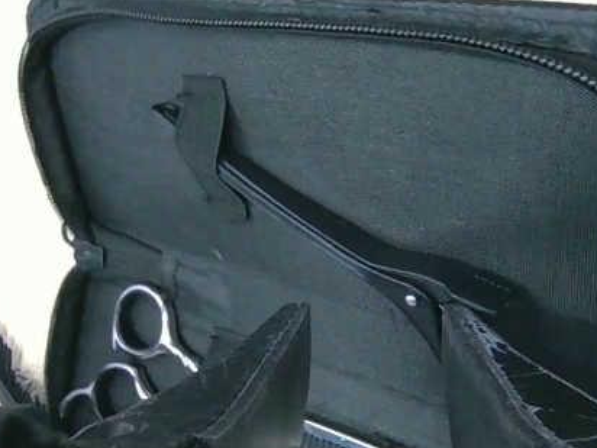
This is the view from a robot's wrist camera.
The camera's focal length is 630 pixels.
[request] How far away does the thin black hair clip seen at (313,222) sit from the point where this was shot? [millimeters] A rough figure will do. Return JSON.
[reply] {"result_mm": 171}
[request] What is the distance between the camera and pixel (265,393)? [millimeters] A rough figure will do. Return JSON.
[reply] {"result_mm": 92}
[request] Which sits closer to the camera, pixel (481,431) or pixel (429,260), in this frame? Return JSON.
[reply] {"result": "pixel (481,431)"}
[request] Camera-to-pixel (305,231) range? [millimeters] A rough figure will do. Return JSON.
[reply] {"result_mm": 173}
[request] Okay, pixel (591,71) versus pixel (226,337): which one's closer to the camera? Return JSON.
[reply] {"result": "pixel (591,71)"}
